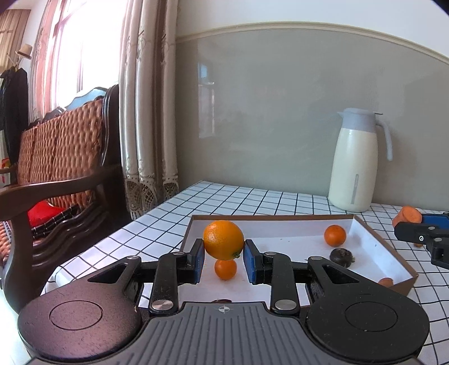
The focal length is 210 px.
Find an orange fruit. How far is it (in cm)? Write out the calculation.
Pixel: (223, 240)
Opposite edges: (203, 240), (244, 240)
Span in pixels = 244 - 203 = 41 px
True span ≈ 2.9 cm
Distance from the camera = focal length × true span / span in pixels = 210 × 2.9 / 41 = 14.9 cm
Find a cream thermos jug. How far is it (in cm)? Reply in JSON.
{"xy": [354, 169], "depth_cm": 45.5}
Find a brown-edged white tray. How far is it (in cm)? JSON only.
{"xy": [295, 236], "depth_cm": 38.3}
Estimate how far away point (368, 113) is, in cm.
41.0
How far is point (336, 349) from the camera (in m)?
0.037
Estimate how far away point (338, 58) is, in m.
0.473
